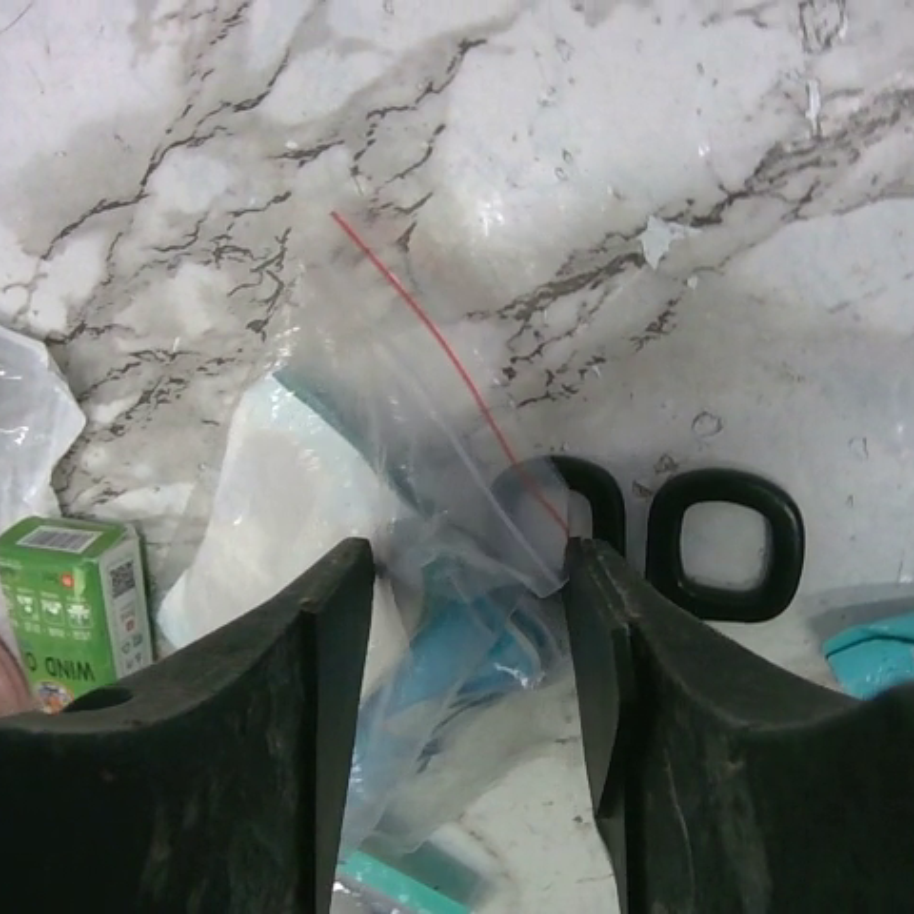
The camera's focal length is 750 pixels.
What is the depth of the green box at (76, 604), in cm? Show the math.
Physical size ≈ 3.4 cm
Edge pixels: (13, 622), (143, 587)
Apparent size = √((143 − 13)² + (622 − 587)²) = 135 px
Depth = focal length × physical size / apparent size = 750 × 3.4 / 135 = 18.9 cm
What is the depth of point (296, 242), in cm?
16.4
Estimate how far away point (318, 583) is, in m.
0.12
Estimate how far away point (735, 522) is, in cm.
15.2
